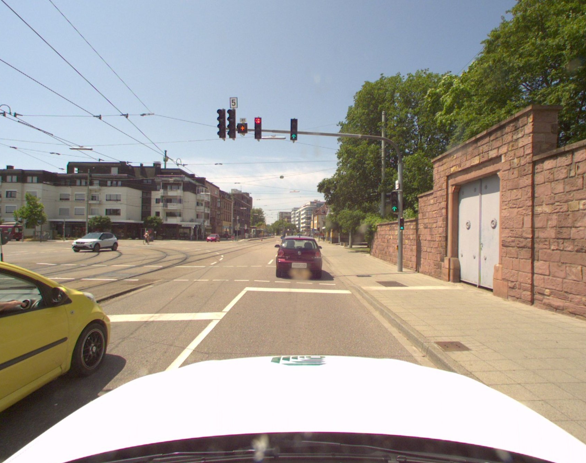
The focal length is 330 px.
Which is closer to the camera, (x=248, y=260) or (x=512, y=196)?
(x=512, y=196)

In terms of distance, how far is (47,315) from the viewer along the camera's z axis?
121 inches

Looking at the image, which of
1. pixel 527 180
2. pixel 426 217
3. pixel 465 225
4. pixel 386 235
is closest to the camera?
pixel 527 180

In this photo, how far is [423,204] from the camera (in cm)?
1236

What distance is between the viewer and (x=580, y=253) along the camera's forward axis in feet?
17.7

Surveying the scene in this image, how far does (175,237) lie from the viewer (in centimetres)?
6983

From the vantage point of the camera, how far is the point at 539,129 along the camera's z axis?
6.51 metres

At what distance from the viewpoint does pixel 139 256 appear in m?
22.8

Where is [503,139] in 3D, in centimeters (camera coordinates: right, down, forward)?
(467, -201, 739)

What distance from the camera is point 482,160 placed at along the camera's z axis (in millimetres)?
8291

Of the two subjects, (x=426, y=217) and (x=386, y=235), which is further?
(x=386, y=235)

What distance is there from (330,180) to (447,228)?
49.5ft

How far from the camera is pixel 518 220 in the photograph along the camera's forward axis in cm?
685

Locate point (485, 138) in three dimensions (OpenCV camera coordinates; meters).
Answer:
(4.70, -2.25, 8.12)

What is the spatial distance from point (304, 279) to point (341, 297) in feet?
10.8

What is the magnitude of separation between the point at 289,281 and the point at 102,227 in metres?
59.2

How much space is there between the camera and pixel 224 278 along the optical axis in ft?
36.5

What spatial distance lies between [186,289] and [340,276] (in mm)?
5719

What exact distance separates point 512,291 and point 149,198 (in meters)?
72.5

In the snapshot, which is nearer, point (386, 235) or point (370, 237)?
point (386, 235)

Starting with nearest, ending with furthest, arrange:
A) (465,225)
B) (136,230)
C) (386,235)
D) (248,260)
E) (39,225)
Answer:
(465,225) → (386,235) → (248,260) → (39,225) → (136,230)

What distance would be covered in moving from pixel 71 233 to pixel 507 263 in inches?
2898

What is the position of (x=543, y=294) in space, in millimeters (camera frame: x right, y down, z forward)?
(4663, 1156, 6217)
